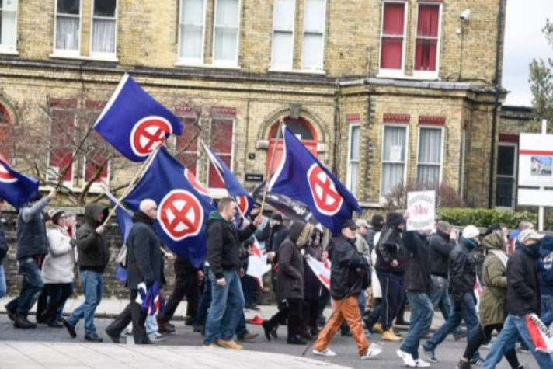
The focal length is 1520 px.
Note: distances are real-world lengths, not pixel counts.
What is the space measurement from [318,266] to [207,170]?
67.4 ft

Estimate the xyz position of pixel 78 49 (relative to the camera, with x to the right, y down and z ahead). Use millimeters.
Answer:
(-5534, -3784, 42562)

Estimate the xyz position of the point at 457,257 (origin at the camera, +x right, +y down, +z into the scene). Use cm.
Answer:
(233, 94, 1956)

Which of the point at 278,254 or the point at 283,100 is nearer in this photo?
the point at 278,254

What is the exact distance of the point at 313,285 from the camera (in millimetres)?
22234

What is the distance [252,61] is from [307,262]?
2136cm

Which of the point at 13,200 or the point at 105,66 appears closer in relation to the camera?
the point at 13,200

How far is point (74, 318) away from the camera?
2008 centimetres

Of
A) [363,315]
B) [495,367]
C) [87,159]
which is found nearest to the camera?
[495,367]

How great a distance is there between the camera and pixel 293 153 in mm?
20547

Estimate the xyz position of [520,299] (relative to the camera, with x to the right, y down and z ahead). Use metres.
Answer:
(2.68, 1.26, 16.70)

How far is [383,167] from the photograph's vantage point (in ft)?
137

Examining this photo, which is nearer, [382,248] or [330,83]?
[382,248]

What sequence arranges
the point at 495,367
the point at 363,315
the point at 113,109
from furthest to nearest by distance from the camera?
the point at 363,315, the point at 113,109, the point at 495,367

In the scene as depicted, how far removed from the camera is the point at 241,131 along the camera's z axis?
42.5 m

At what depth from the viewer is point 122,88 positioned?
2070cm

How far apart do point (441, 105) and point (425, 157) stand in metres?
1.54

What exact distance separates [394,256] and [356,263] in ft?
11.0

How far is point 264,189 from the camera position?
21359mm

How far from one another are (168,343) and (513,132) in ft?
100

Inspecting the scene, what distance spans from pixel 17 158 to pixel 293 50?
8.98m

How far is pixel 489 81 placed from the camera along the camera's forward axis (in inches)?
1697

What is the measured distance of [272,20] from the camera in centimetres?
4291
